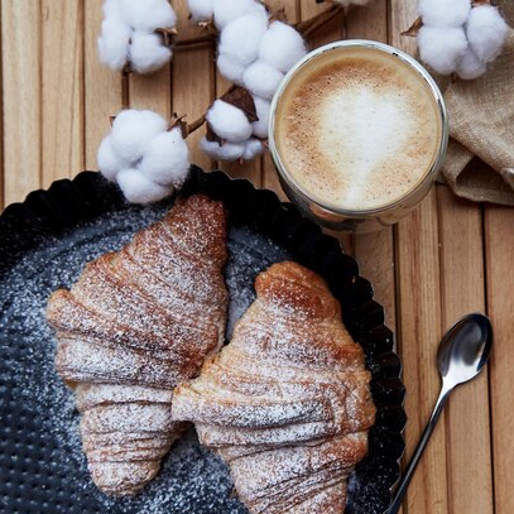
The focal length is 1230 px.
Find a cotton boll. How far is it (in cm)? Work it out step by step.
Pixel: (134, 133)
Endpoints: (115, 152), (154, 113)
Span in the image = √((154 − 115)² + (152 − 113)²) = 55 px
Real span ≈ 2.8 cm
Depth = focal length × real span ÷ span in the image = 1230 × 2.8 ÷ 55 = 62.6 cm
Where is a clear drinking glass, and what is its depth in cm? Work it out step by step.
Pixel: (332, 210)
Endpoints: (350, 230), (365, 41)
Span in the image = √((365 − 350)² + (230 − 41)²) = 190 px
Real span ≈ 9.4 cm
Depth = focal length × real span ÷ span in the image = 1230 × 9.4 ÷ 190 = 60.9 cm
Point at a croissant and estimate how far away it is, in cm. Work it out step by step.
Pixel: (140, 337)
Endpoints: (97, 484), (188, 198)
Span in the image = √((188 − 97)² + (484 − 198)²) = 300 px
Real span ≈ 15.3 cm
Depth = focal length × real span ÷ span in the image = 1230 × 15.3 ÷ 300 = 62.7 cm
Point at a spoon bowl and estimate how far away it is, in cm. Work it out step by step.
Pixel: (464, 350)
Endpoints: (445, 388), (483, 315)
Span in the image = √((483 − 445)² + (388 − 315)²) = 82 px
Real span ≈ 4.4 cm
Depth = focal length × real span ÷ span in the image = 1230 × 4.4 ÷ 82 = 66.0 cm
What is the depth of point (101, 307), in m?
0.628
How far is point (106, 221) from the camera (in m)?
0.655
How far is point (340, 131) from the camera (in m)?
0.611
